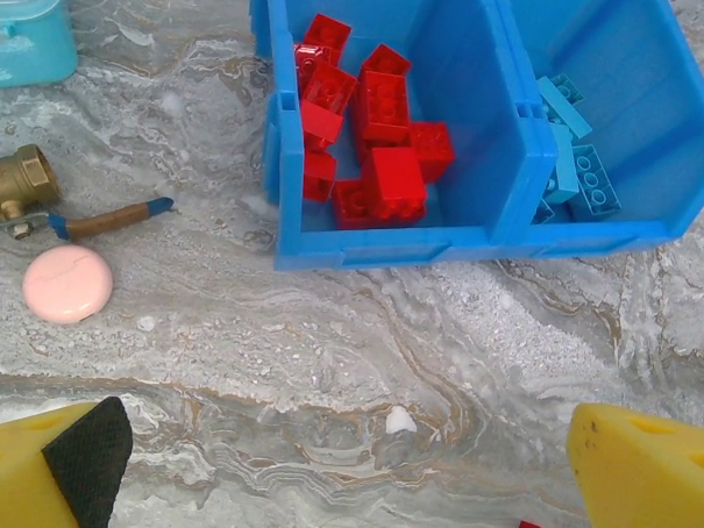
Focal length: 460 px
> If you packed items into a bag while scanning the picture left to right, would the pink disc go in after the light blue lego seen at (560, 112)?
No.
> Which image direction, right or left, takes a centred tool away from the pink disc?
Right.
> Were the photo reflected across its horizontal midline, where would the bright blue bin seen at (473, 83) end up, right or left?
Right.
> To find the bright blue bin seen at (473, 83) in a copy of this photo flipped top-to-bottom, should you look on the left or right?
Right.
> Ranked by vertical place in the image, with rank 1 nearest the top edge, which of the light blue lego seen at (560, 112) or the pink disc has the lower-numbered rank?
The light blue lego.
